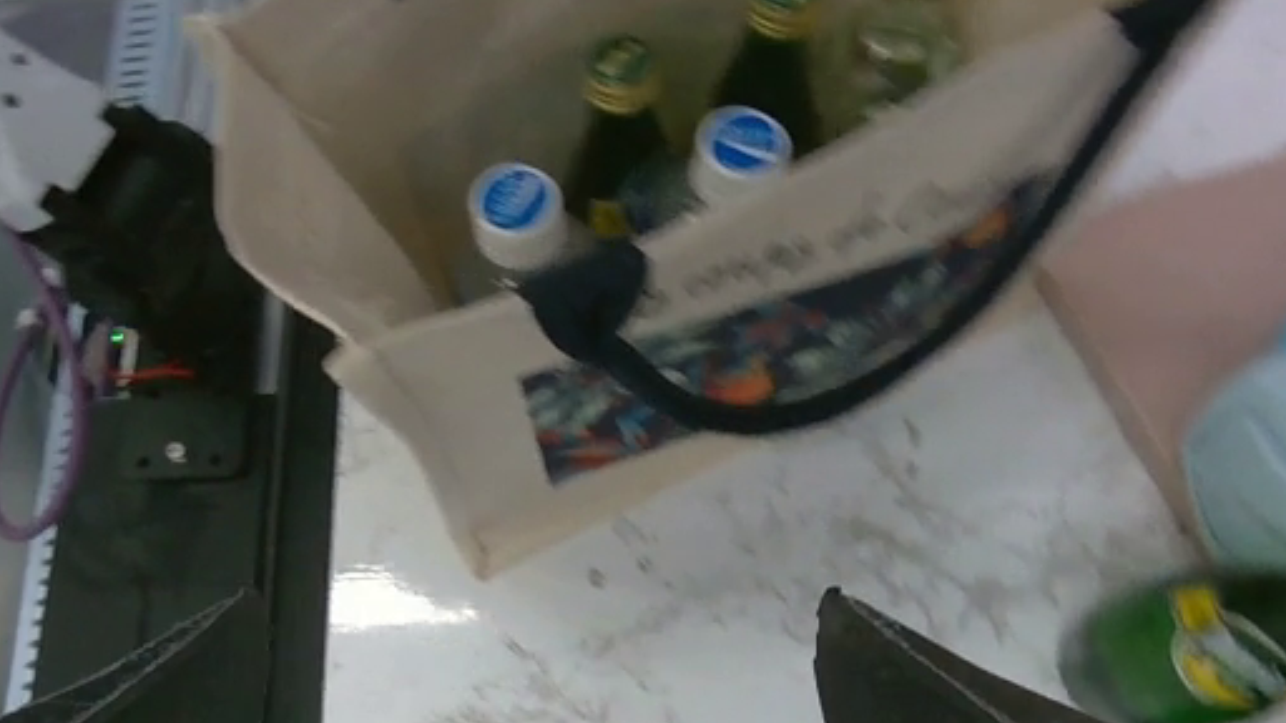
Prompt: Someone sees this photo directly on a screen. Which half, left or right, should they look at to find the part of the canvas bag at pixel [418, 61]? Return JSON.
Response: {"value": "left"}

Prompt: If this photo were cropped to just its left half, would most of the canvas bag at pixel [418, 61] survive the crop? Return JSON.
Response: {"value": "yes"}

